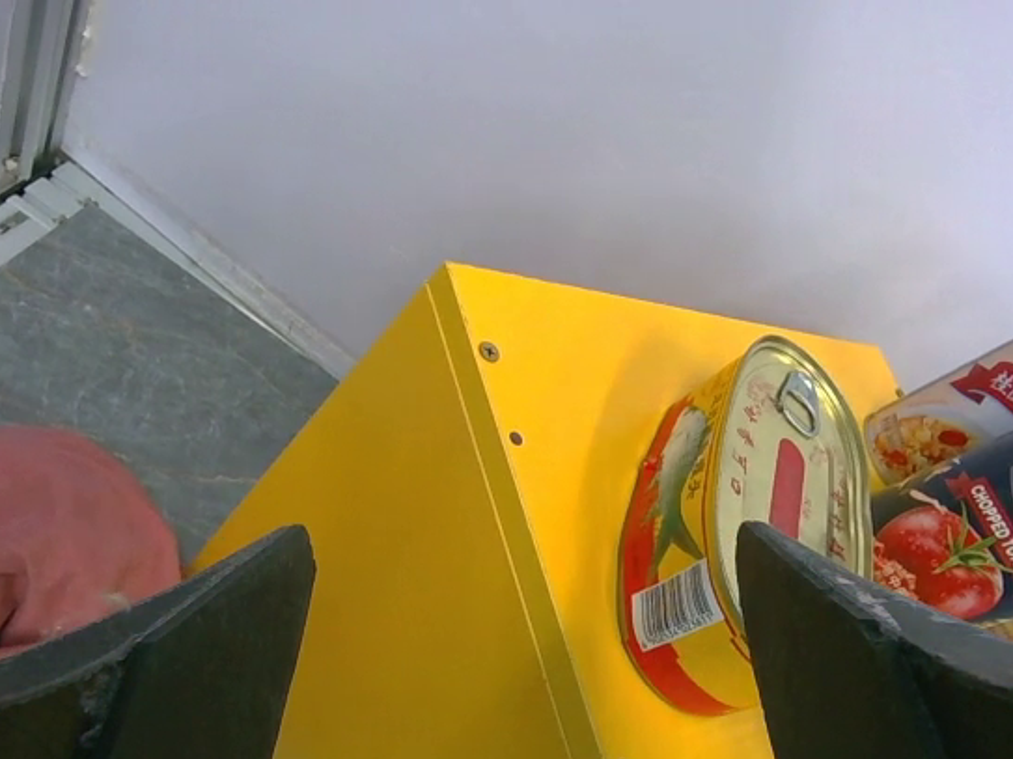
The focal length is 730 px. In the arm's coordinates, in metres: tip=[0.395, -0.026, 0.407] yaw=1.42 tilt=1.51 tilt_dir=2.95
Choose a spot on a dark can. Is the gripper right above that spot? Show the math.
Dark can: at (1002, 532)
Where the gripper would land: (403, 613)
Offset right in the picture ≈ 0.218 m
Offset up in the picture ≈ 0.062 m
Picture right, in the arm's axes = (cos(yaw), sin(yaw)) = (cos(1.42), sin(1.42)) = (0.150, 0.989)
Picture up, in the arm's axes = (-sin(yaw), cos(yaw)) = (-0.989, 0.150)
Move = offset right × picture right + offset up × picture up = 0.218 × (0.150, 0.989) + 0.062 × (-0.989, 0.150) = (-0.029, 0.225) m
New position = tip + move = (0.395, -0.026) + (-0.029, 0.225) = (0.366, 0.199) m
Length of the move = √((-0.029)² + 0.225²) = 0.227 m
Lined up (within 0.02 m)? 0.227 ≥ 0.02, so no
